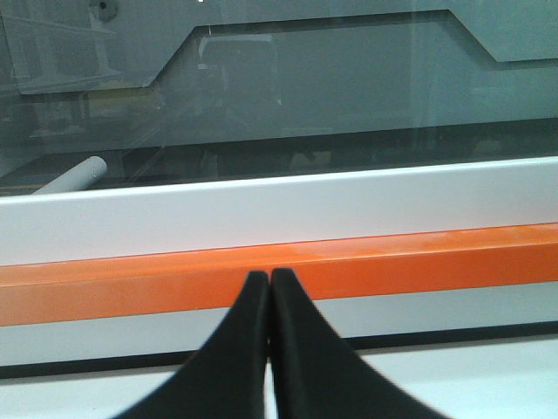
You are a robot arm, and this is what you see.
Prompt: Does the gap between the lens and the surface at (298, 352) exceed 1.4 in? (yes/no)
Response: yes

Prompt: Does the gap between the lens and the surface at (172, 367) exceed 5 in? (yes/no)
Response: yes

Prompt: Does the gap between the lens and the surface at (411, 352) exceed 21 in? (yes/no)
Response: no

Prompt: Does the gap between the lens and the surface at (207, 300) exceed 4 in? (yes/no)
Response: yes

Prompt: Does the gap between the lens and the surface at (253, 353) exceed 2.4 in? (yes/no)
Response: yes

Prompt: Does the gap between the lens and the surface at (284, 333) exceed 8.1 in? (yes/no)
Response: no

